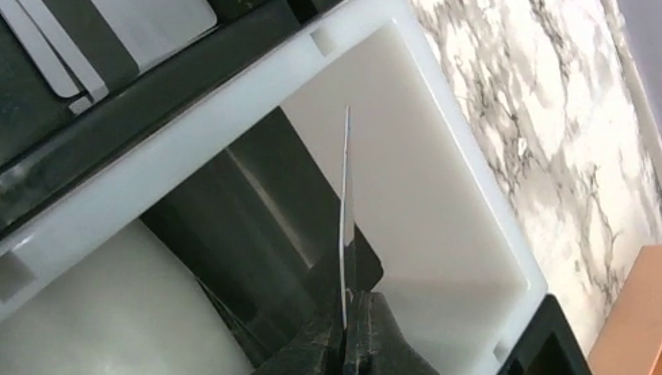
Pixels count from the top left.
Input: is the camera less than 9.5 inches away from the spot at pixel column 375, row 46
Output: Yes.
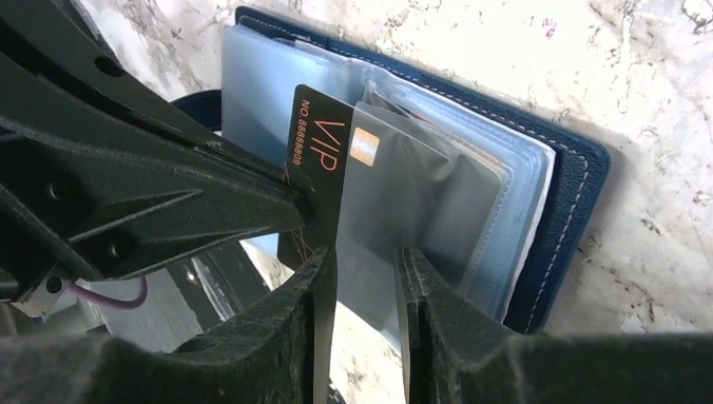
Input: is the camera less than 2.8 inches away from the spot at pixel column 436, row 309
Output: No.
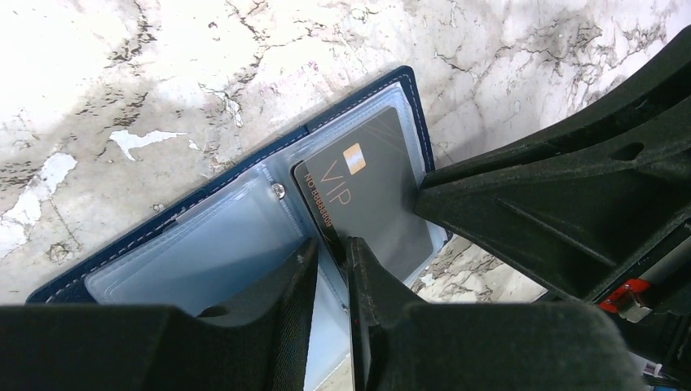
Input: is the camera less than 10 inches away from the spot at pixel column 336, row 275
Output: Yes.
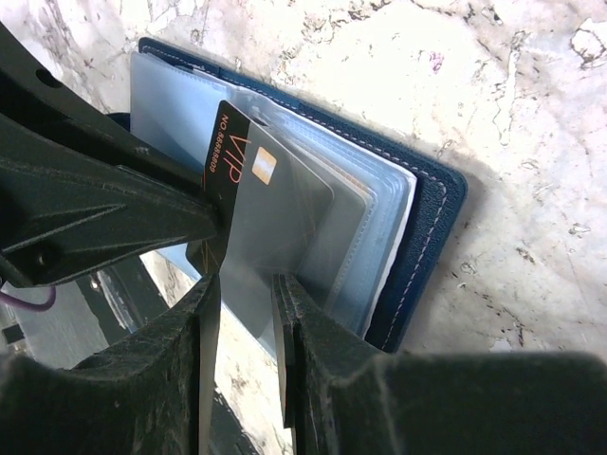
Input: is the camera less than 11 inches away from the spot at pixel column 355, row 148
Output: Yes.
